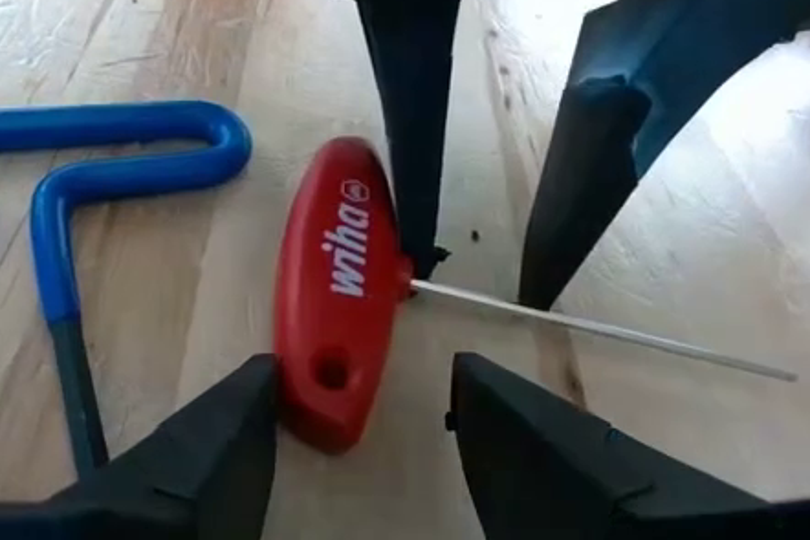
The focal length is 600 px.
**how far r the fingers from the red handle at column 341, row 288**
1.9 cm away.

